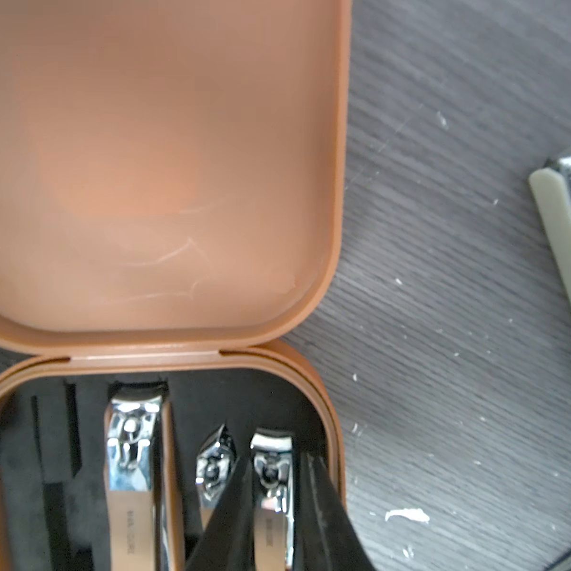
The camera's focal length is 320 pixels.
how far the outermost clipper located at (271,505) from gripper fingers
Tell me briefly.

Around 0.01 m to the outermost clipper located at (271,505).

